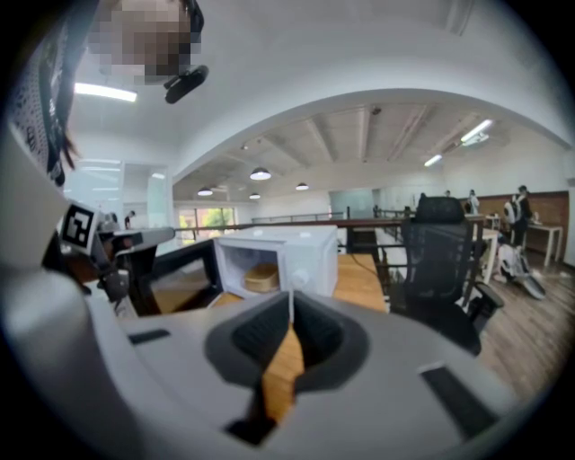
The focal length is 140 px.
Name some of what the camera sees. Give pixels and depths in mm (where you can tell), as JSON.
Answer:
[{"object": "black office chair", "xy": [441, 260]}, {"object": "food container", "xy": [260, 277], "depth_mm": 464}, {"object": "microwave", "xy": [301, 257], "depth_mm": 294}]

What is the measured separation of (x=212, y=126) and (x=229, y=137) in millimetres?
621

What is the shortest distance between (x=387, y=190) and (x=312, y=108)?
16.343 feet

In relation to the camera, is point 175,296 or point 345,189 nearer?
point 175,296

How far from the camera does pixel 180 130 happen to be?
2.181 meters

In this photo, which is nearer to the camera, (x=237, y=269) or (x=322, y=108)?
(x=237, y=269)

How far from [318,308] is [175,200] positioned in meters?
6.049

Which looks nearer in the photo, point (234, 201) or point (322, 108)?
point (322, 108)

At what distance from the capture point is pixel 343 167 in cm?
507.5

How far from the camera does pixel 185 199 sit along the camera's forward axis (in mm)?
4496

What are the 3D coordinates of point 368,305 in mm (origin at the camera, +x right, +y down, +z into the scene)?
(262, 258, 383)

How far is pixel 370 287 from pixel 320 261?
359mm

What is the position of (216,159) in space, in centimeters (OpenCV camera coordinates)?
(-252.6, -236.5, 405.7)

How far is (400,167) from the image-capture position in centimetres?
419.0

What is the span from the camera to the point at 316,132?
11.212ft

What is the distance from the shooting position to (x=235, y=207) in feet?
19.052

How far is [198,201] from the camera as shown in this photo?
4852mm

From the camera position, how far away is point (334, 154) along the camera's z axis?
478.0 centimetres
